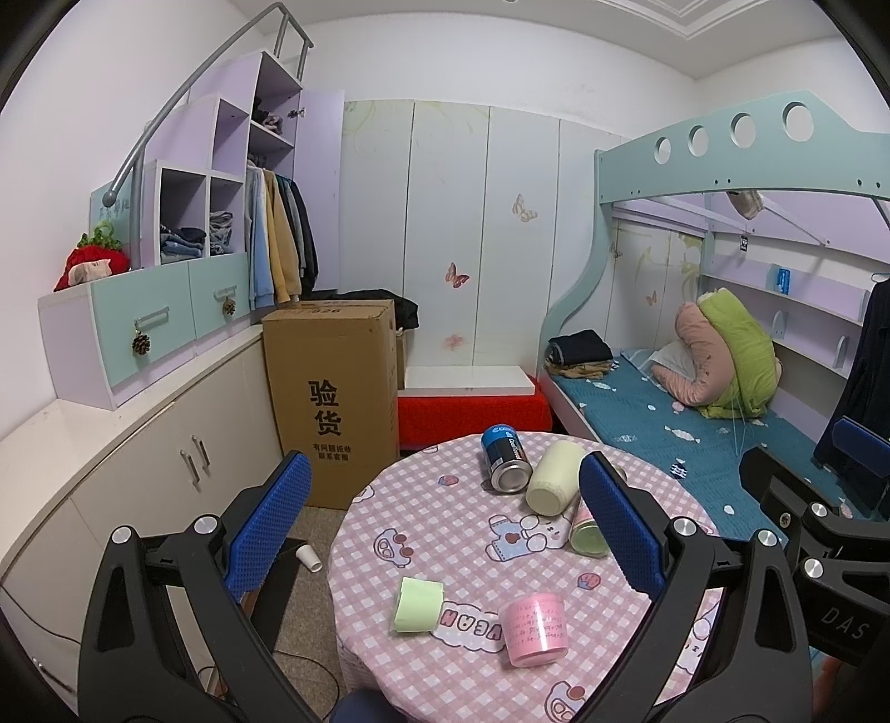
Suppose someone exchanges the positions of the blue can seen at (508, 462) and the paper cup seen at (307, 555); where would the paper cup seen at (307, 555) sit relative to the blue can seen at (508, 462) in the photo, right or left?
=> Right
If the paper cup seen at (307, 555) were knocked directly away from the blue can seen at (508, 462), would it slide toward the left or right edge of the picture?
=> Left
Is the sign of range_to(the pink cup seen at (533, 621)) minus range_to(the blue can seen at (508, 462)) negative or positive?
=> Negative
If the rule is 'grab the paper cup seen at (307, 555) unless it is closer to the camera than the blue can seen at (508, 462)', should the paper cup seen at (307, 555) be grabbed?
=> Yes
If they were exactly equal in size, which would fill less of the frame: the paper cup seen at (307, 555) or the pink cup seen at (533, 621)?
=> The paper cup
